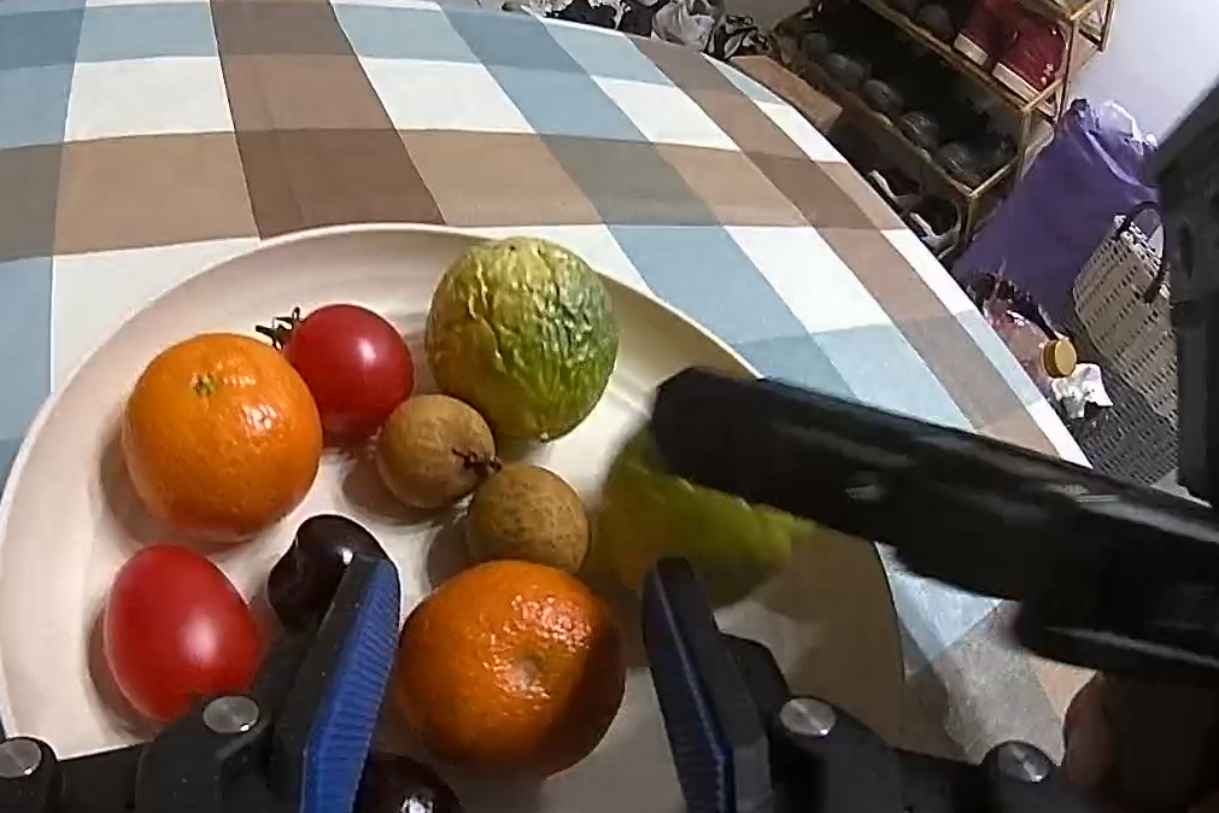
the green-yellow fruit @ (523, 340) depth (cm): 16.2
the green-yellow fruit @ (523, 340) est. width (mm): 46
